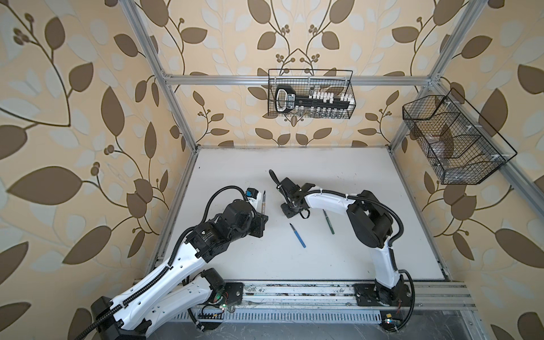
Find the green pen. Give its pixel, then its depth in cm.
(333, 232), 89.9 cm
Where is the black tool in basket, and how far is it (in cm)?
(286, 99), 84.6 cm
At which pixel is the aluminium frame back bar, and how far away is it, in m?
(168, 80), 0.930 m
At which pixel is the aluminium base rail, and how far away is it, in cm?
(368, 297), 72.7 cm
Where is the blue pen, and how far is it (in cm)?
(298, 236), 88.5 cm
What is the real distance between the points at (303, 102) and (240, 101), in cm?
34.6
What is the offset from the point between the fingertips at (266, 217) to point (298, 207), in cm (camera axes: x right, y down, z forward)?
11.0, -4.1, -2.9
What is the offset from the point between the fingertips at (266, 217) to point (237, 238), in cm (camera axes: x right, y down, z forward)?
-7.0, 2.0, -16.4
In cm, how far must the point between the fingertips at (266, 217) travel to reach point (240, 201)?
20.0
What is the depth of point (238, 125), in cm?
113.7
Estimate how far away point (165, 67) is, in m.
0.905
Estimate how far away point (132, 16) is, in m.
0.744
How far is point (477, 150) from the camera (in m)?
0.688
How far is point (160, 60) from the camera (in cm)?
88.8
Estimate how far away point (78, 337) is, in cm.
37.6
